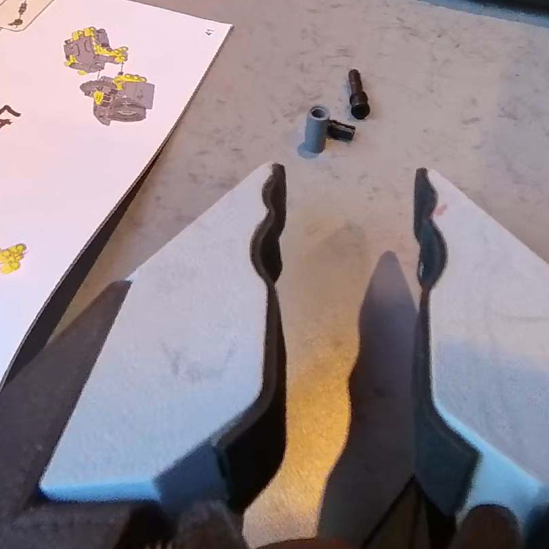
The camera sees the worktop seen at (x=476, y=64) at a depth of 22.0 cm.
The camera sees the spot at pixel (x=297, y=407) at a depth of 14.4 cm.
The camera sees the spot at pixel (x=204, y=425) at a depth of 7.4 cm.
